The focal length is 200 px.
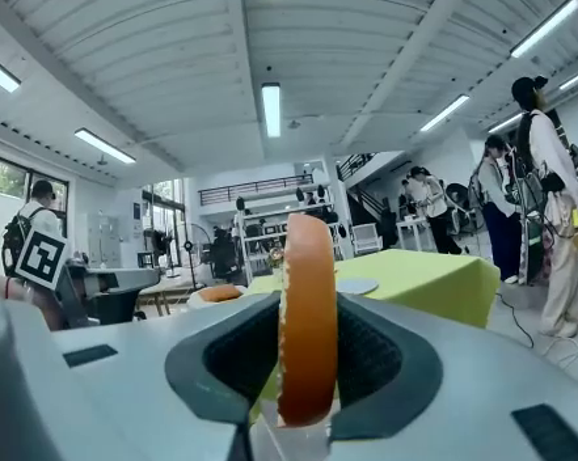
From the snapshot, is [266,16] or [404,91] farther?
[404,91]

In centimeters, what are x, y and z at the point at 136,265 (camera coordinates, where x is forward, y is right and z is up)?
(432.6, -371.6, -96.4)

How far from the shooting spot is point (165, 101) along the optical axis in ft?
6.878

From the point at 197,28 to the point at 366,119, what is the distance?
3033mm

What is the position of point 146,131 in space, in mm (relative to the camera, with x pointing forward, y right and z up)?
(2646, -2406, 1527)

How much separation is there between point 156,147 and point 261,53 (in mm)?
2705

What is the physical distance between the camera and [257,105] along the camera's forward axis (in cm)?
242.3

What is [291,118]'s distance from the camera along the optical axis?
3.058 m

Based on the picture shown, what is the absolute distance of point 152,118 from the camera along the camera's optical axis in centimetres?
237.3

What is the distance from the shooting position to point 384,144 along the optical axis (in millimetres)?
4380

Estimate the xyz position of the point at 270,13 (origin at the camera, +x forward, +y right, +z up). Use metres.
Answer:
(1.158, -0.217, 1.942)

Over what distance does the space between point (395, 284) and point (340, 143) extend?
443.3cm

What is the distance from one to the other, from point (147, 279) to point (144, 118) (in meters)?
3.316

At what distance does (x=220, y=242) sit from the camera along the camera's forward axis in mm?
4157

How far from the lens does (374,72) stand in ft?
6.665

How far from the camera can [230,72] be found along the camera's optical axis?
1840 millimetres

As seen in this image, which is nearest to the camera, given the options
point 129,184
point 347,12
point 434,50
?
point 347,12

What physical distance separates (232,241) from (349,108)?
3.473 m

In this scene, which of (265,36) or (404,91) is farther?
(404,91)

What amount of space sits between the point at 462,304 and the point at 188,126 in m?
3.716

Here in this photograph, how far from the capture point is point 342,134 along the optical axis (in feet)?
12.713

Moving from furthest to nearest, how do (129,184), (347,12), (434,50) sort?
(129,184), (434,50), (347,12)
